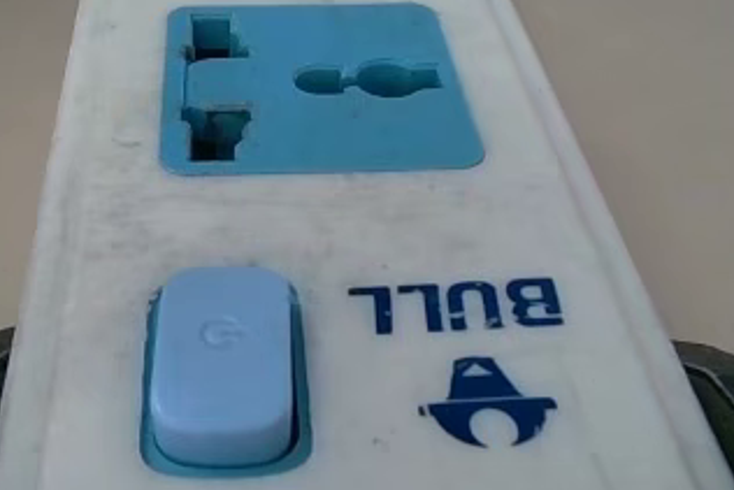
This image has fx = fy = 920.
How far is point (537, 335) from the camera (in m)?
0.072
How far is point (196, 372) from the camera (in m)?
0.067
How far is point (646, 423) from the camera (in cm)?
6.7
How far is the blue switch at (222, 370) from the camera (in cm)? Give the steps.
Real size ≈ 1.6 cm
Edge pixels: (222, 268), (222, 470)
Apparent size = 470 - 268 = 202 px
Depth = focal length × real size / apparent size = 920 × 1.6 / 202 = 7.3 cm
